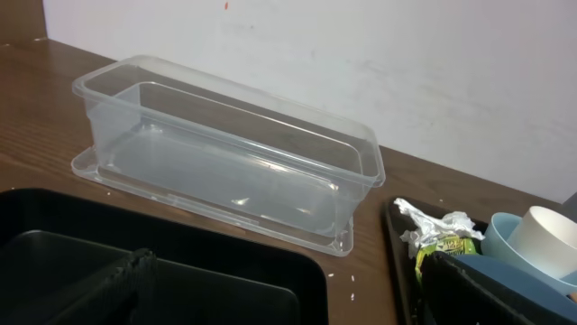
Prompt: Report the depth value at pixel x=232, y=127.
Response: The range from the camera to pixel x=232, y=127 is 16.1 inches.

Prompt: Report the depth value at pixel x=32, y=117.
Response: The range from the camera to pixel x=32, y=117 is 14.8 inches.

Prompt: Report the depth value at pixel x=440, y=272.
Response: The range from the camera to pixel x=440, y=272 is 3.4 inches.

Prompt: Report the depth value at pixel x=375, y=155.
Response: The range from the camera to pixel x=375, y=155 is 12.9 inches.

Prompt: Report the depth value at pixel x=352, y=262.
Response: The range from the camera to pixel x=352, y=262 is 12.9 inches.

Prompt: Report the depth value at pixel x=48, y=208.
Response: The range from the camera to pixel x=48, y=208 is 9.6 inches.

